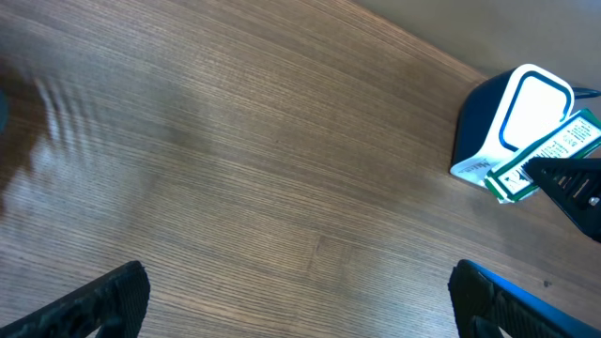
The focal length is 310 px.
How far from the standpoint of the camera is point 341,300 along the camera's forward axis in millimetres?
301

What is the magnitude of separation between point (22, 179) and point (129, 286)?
0.240 metres

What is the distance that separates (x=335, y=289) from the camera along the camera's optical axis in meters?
0.301

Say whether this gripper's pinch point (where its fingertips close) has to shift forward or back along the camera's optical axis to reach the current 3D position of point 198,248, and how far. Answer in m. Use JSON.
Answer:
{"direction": "forward", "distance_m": 0.177}

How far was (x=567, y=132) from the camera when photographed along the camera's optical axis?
0.901 feet

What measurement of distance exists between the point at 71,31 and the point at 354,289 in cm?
36.4

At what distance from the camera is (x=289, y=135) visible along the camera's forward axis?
12.55 inches

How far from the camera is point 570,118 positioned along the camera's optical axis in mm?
278

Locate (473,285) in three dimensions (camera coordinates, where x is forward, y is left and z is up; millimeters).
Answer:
(83, -48, -32)

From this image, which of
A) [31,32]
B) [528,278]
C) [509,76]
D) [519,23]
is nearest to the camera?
[31,32]

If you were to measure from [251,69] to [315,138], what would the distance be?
9.9 centimetres

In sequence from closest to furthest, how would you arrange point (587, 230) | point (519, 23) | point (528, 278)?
1. point (587, 230)
2. point (519, 23)
3. point (528, 278)

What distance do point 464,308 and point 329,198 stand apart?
0.757ft

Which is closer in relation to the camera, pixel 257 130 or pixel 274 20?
pixel 257 130

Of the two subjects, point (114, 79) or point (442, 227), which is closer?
point (114, 79)

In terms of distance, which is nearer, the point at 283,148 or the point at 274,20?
the point at 283,148

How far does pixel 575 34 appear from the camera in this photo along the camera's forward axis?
339 millimetres

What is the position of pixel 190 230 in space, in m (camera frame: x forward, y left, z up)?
(0.273, 0.099, -0.054)

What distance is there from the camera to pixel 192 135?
0.290 metres

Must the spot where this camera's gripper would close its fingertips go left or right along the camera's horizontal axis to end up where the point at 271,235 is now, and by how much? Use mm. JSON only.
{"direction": "left", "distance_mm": 27}

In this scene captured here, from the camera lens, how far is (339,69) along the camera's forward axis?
0.353 m

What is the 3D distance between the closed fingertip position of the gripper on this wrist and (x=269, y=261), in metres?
0.202

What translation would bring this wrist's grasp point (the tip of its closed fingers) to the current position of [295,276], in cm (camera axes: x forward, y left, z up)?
(19.7, 0.4, -6.8)

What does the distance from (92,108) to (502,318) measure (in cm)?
32.0

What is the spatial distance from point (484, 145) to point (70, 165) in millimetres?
392

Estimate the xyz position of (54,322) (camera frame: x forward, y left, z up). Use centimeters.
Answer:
(6.1, 5.0, -3.1)

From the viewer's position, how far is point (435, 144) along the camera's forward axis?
372 mm
